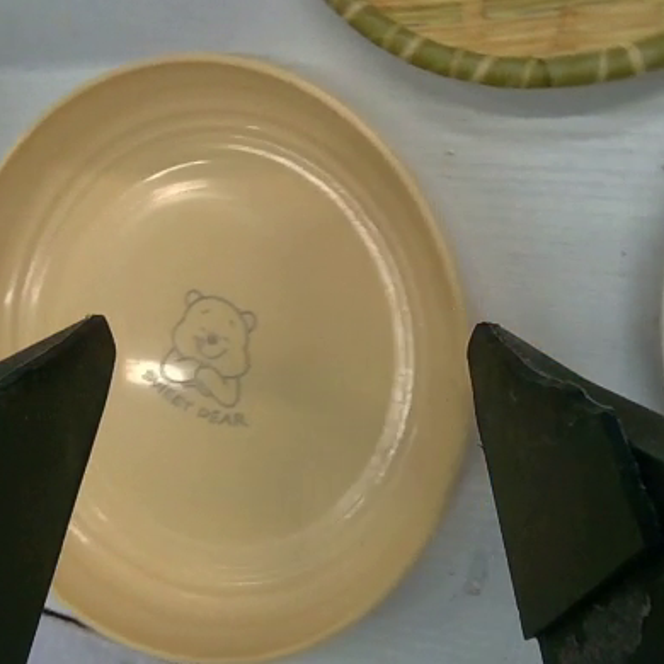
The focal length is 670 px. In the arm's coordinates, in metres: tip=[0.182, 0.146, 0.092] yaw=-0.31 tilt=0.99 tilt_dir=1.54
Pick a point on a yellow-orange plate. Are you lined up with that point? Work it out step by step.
Yellow-orange plate: at (201, 200)
Spot straight below the gripper: (385, 326)
Gap right in the image ≈ -0.069 m
Gap up in the image ≈ 0.044 m
Image right, in the arm's axes = (cos(yaw), sin(yaw)) = (cos(-0.31), sin(-0.31)) = (0.952, -0.305)
Image up, in the arm's axes = (-sin(yaw), cos(yaw)) = (0.305, 0.952)
Move = gap right × image right + gap up × image up = -0.069 × (0.952, -0.305) + 0.044 × (0.305, 0.952) = (-0.052, 0.063) m
Goal = tip + move = (0.182, 0.146) + (-0.052, 0.063) = (0.130, 0.209) m
Distance to move = √((-0.052)² + 0.063²) = 0.082 m
Lined up (within 0.02 m)? 0.082 ≥ 0.02, so no
